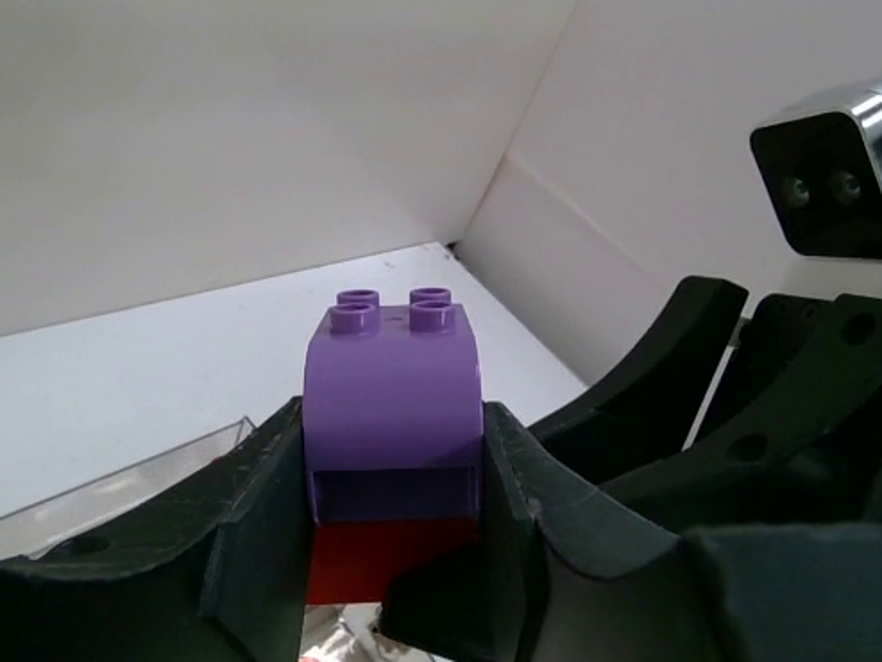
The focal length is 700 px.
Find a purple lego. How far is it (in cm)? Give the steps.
Pixel: (392, 385)
Edge pixels: (304, 408), (481, 400)
Apparent span = √((481 - 304)² + (408 - 400)²) = 177 px
True span ≈ 3.2 cm
Distance from the camera = focal length · true span / apparent span = 700 · 3.2 / 177 = 12.7 cm
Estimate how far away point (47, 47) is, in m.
0.462
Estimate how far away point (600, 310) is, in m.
0.884
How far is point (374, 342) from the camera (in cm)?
13.3
